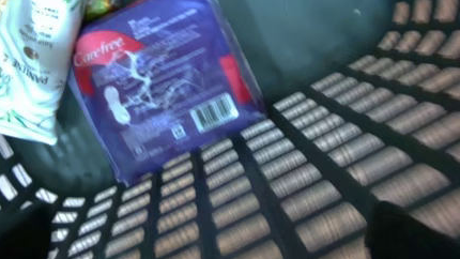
Which direction on screen, down or up, brings the basket located at (382,0) to the purple box located at (164,86)?

down

Which way, left or right, should the basket located at (382,0) be dragged across the image to reach the purple box located at (164,86)?

left

Is the purple box located at (164,86) narrow enough to fit between fingers with a 0.2 m opening? Reply YES or NO.

YES

